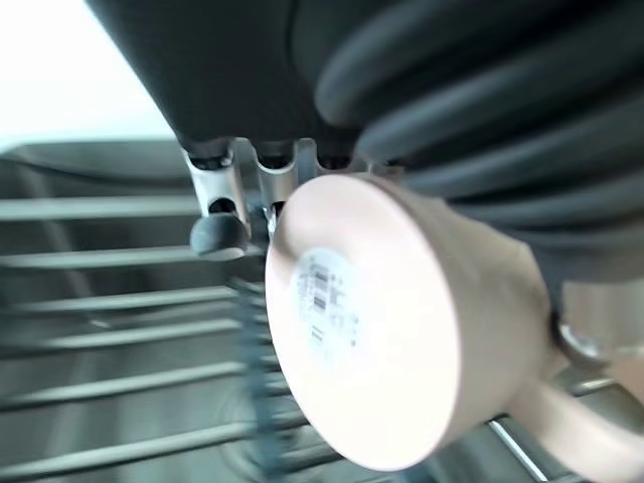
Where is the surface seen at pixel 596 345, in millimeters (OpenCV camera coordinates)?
(65, 21, 76)

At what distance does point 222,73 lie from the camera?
6.6 cm

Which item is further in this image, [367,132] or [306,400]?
[306,400]

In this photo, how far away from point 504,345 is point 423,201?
0.133 feet

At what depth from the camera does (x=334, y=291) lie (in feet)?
0.32

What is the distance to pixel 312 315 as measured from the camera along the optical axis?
107 millimetres

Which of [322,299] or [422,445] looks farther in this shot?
[322,299]

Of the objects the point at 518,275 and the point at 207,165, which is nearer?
the point at 518,275

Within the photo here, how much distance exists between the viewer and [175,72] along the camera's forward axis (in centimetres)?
6.5

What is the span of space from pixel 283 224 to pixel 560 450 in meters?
0.10

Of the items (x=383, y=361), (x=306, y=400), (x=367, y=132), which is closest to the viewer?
(x=367, y=132)

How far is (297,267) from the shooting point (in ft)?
0.36

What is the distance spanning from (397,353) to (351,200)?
0.141 ft

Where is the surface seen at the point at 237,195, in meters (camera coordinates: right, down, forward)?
(-0.039, -0.028, 0.133)

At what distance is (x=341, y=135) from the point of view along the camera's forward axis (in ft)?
0.28

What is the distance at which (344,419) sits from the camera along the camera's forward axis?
10.1 centimetres

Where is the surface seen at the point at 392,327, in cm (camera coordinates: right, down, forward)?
(1.7, 1.8, 8.2)

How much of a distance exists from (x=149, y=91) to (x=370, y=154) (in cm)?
5.3

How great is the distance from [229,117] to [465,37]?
57 mm

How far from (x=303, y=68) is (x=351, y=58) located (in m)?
0.01

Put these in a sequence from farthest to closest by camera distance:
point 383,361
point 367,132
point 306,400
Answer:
point 306,400
point 383,361
point 367,132

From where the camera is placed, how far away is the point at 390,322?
0.269 ft

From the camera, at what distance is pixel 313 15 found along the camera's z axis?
0.05 metres
